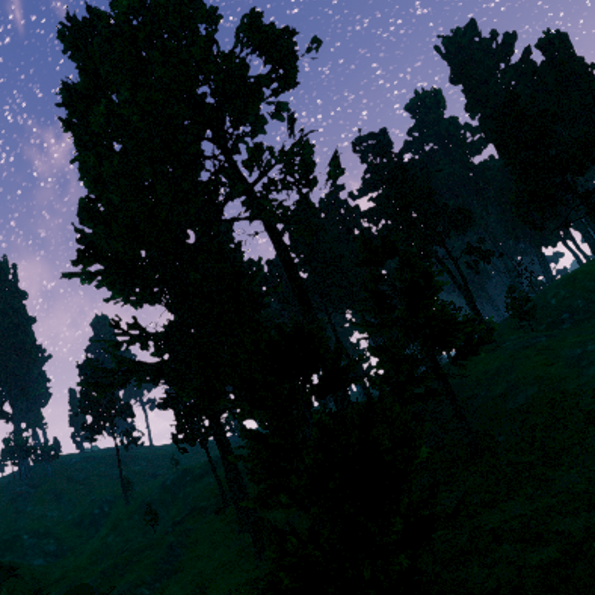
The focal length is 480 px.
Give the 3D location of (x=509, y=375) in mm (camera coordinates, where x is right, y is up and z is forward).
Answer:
(16903, -6525, 41656)

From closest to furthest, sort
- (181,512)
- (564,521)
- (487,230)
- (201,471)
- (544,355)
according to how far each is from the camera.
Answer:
(564,521)
(544,355)
(181,512)
(201,471)
(487,230)

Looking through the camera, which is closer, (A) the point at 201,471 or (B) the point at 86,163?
(B) the point at 86,163

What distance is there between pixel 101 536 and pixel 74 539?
249 inches

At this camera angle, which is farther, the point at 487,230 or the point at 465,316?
the point at 487,230

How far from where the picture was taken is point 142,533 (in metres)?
60.4

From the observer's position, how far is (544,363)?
40.5 meters

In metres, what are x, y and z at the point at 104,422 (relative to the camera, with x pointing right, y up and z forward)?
(-29.15, -18.67, 68.03)

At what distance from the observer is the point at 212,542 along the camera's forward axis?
44.1m

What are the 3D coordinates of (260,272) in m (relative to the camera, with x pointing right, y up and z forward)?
(-4.39, 2.65, 54.35)

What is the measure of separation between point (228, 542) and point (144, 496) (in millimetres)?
33679

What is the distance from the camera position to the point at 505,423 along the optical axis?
34374 millimetres

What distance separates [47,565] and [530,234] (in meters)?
87.4

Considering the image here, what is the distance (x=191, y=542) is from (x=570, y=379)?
36.2 metres

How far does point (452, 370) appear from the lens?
51.4 meters

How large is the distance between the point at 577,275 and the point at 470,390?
2972cm

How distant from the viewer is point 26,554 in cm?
5977

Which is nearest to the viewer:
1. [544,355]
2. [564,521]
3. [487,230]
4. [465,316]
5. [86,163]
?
[564,521]

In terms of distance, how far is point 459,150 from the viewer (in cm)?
8528

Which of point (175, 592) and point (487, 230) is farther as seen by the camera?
point (487, 230)

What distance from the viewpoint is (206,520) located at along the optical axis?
52.4 meters

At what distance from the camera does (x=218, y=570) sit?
36.6 meters

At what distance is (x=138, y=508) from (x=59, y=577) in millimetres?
14074
